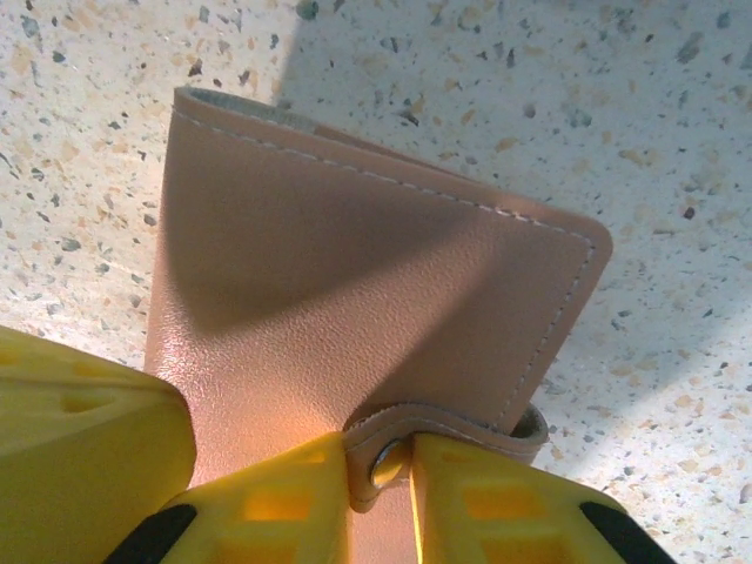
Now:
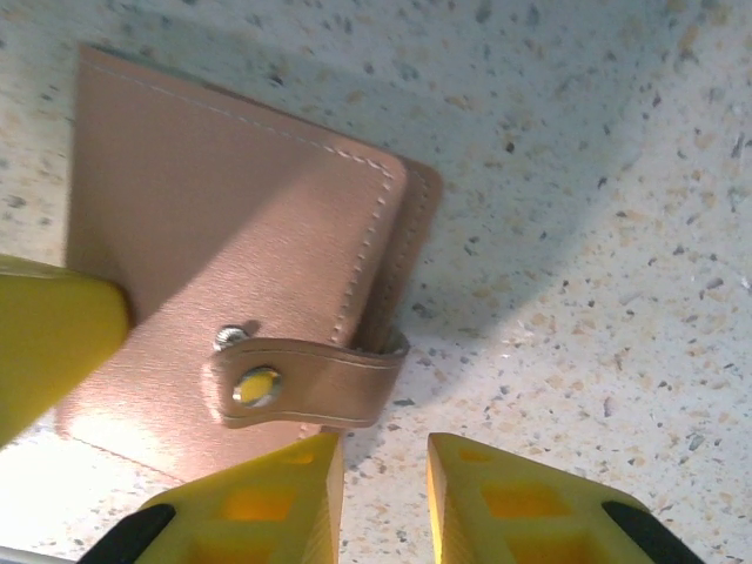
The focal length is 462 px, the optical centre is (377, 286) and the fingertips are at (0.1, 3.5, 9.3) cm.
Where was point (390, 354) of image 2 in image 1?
[528, 438]
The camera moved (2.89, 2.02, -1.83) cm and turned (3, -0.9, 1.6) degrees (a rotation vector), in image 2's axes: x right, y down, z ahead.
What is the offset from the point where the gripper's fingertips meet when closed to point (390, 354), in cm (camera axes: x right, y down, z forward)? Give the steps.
Match in image 1: (528, 438)
Lens distortion: small
Corrected for the turn = (528, 438) rotated by (-3, 0.9, -1.6) degrees = (544, 462)
Parallax in x = 544 − 390 = 154 px
Pixels from centre = 544 − 377 = 167 px
Depth = (focal length × move right − pixels from centre × move ahead) ÷ parallax = (462 × 2.89 − 167 × (-1.83)) ÷ 154 = (1335.18 − (-305.61)) ÷ 154 = 1640.79 ÷ 154 = 10.7 cm
Right of the camera = (x − centre x) × depth ÷ focal length = (390 − 377) × 10.7 ÷ 462 = 0.3 cm
Down from the camera = (y − centre y) × depth ÷ focal length = (354 − 286) × 10.7 ÷ 462 = 1.6 cm
Offset = (right, down, depth) − fingertips = (0.3, 1.6, 10.7) − (0.1, 3.5, 9.3) = (0.2, -1.9, 1.4) cm
Between the fingers? no
